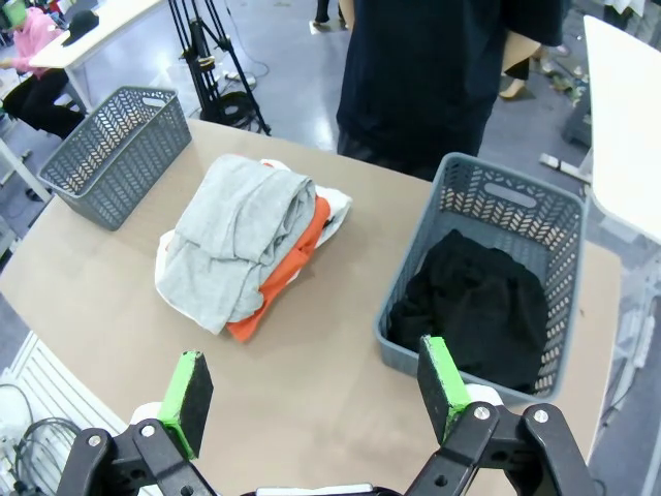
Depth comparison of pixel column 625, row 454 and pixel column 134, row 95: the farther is pixel column 625, row 454.
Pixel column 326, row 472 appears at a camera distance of 43.3 cm.
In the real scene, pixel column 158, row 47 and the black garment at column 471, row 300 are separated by 362.9 cm, point to point.
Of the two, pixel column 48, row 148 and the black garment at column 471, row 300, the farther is pixel column 48, row 148.
